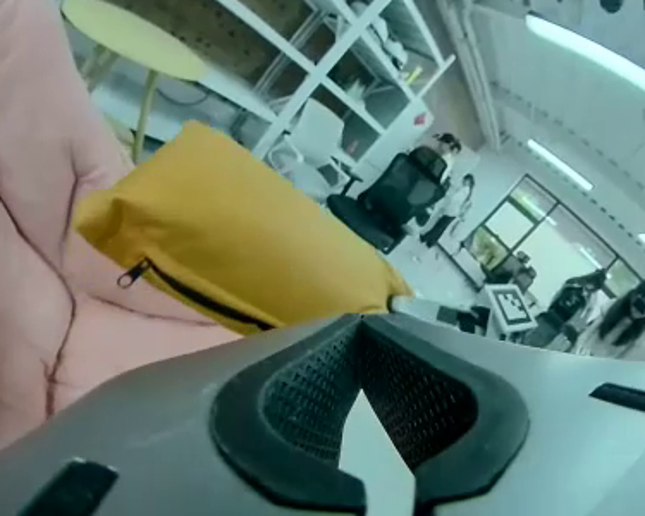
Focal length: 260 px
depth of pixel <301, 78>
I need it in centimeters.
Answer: around 192.3 centimeters
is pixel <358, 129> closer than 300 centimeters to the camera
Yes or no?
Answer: yes
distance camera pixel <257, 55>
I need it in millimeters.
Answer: around 1668 millimeters
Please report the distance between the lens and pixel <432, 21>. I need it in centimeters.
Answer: around 192.7 centimeters
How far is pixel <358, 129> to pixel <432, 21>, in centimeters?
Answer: around 160.2 centimeters
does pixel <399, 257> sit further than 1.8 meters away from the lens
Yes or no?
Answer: yes
